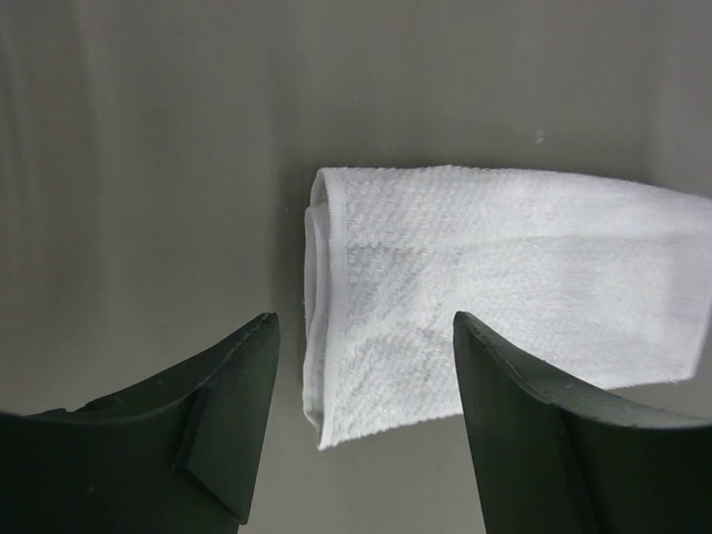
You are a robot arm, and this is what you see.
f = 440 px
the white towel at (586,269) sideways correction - right by 11.9 centimeters
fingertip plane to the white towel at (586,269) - 6.8 centimeters
